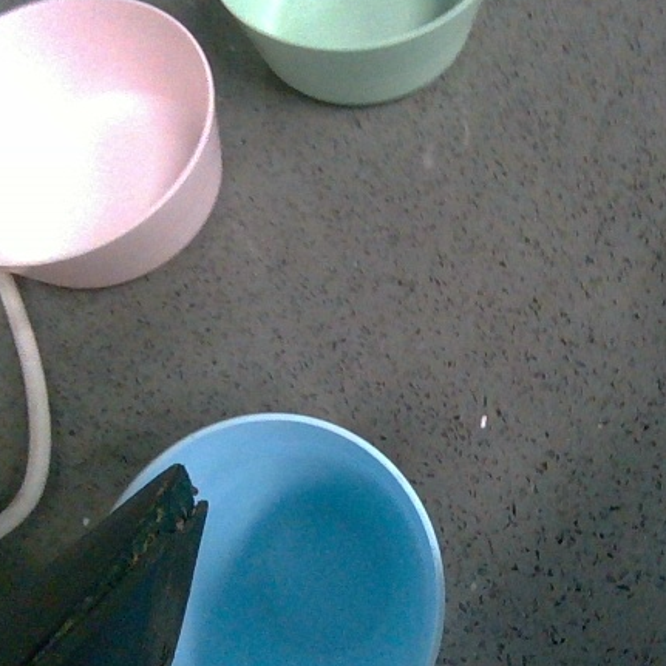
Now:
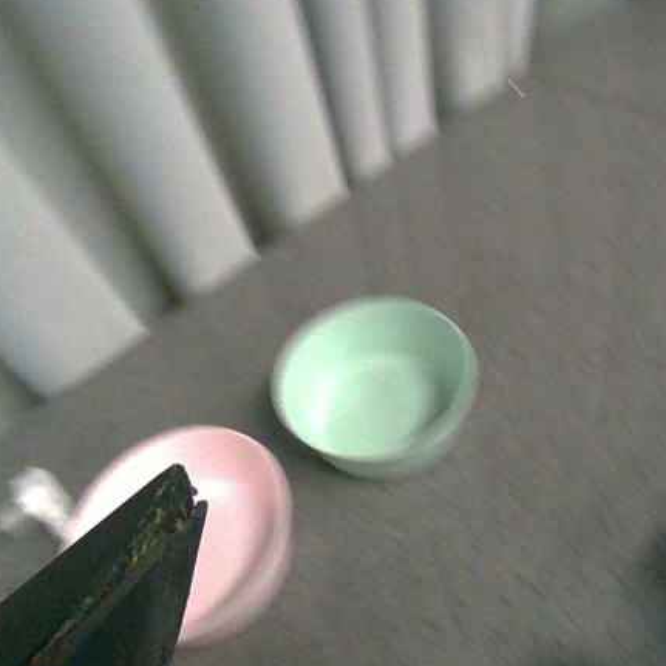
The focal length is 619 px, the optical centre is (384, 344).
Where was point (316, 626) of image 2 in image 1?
[250, 277]
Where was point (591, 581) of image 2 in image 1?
[616, 250]
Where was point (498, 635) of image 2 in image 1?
[488, 303]
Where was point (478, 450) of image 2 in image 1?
[487, 80]
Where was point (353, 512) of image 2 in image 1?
[309, 144]
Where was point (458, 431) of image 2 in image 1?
[462, 52]
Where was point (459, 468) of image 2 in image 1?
[459, 102]
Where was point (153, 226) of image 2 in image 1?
out of view
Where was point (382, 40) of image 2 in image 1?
out of view
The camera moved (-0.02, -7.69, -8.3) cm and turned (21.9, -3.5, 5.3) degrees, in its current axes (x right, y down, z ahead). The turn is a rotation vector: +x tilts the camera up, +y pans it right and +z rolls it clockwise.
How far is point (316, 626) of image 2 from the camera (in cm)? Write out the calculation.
In image 1: (250, 277)
Lens distortion: small
Corrected for the turn = (250, 277) rotated by (-21.9, 3.5, -5.3) degrees = (291, 529)
Disparity in y = 529 − 626 = -97 px
Pixels from centre = 529 − 344 = 185 px
Depth = (focal length × move down − pixels from centre × move ahead) / disparity = (619 × (-7.69) − 185 × (-8.3)) / (-97) = (-4760.11 − (-1535.5)) / (-97) = -3224.61 / (-97) = 33.2 cm
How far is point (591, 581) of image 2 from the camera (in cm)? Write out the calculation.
In image 1: (616, 250)
Lens distortion: small
Corrected for the turn = (616, 250) rotated by (-21.9, 3.5, -5.3) degrees = (664, 466)
Disparity in y = 466 − 581 = -115 px
Pixels from centre = 466 − 344 = 122 px
Depth = (focal length × move down − pixels from centre × move ahead) / disparity = (619 × (-7.69) − 122 × (-8.3)) / (-115) = (-4760.11 − (-1012.6)) / (-115) = -3747.51 / (-115) = 32.6 cm
